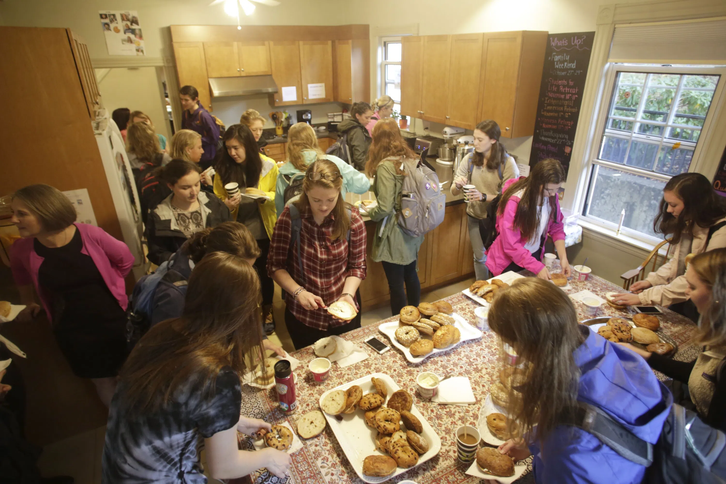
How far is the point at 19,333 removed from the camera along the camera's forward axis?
87.0 inches

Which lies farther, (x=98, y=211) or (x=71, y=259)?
(x=98, y=211)

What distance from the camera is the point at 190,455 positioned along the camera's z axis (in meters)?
1.19

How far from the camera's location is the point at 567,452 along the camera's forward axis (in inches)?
40.4

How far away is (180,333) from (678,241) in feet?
8.00

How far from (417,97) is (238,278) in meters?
4.11

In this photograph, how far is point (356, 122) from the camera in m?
4.27

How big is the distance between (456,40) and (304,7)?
3.24m

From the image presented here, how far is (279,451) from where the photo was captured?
1293mm

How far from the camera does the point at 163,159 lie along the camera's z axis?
136 inches

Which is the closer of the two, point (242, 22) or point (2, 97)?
point (2, 97)

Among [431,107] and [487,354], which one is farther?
[431,107]

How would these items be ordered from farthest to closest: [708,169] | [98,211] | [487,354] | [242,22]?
[242,22], [708,169], [98,211], [487,354]

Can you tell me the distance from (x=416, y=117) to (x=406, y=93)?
0.34 meters

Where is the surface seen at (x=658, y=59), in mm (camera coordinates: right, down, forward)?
(2080, -1284, 2824)

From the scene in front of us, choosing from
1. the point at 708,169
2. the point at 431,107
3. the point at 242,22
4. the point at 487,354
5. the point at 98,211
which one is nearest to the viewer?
the point at 487,354

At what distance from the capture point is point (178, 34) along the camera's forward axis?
17.2 feet

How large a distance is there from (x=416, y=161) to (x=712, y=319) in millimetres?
1697

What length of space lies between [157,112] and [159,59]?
40.6 inches

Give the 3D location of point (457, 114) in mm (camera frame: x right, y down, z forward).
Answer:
(983, -1332, 4184)

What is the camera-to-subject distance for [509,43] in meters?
3.46

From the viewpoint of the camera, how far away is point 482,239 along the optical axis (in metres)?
3.44

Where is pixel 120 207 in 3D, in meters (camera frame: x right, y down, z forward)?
(-1.41, -0.20, 2.33)
